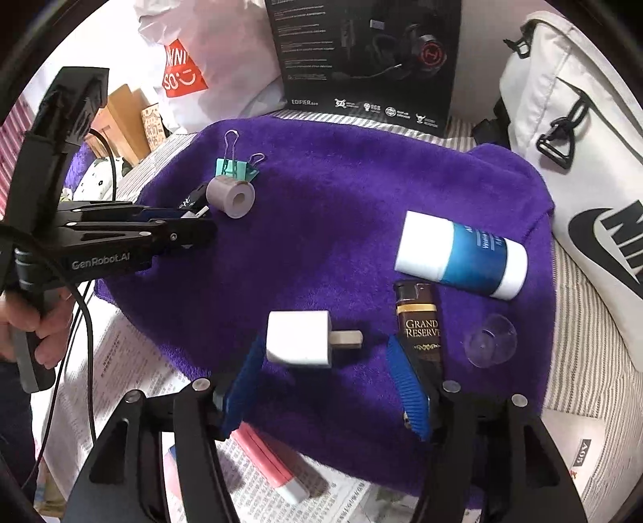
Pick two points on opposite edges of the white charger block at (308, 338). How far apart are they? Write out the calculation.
Real size ≈ 4.5 cm
Endpoints: (266, 337), (362, 341)
Size in the image = √((362 - 266)² + (341 - 337)²) = 96 px
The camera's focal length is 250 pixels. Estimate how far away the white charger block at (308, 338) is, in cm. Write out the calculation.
Distance from the camera = focal length × real size / size in the image = 250 × 4.5 / 96 = 11.7 cm
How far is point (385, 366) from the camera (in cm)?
12.2
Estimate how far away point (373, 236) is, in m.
0.162
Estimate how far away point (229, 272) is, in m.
0.161
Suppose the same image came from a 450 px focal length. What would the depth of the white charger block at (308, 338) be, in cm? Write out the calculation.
Distance from the camera = focal length × real size / size in the image = 450 × 4.5 / 96 = 21.1 cm
